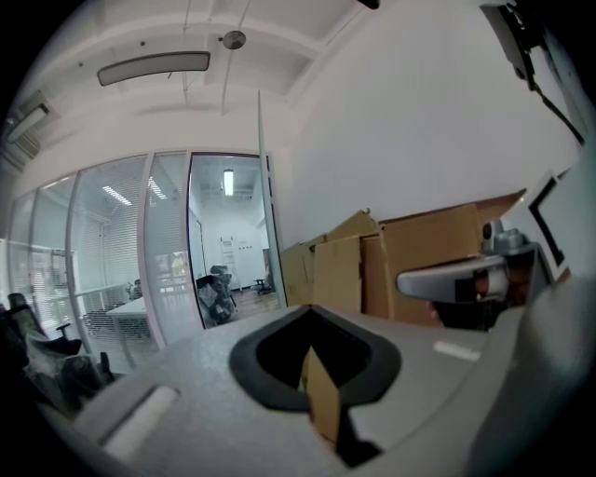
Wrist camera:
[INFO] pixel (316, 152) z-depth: 43.7 inches
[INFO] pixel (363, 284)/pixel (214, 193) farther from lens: pixel (214, 193)
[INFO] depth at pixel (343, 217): 35.8 inches
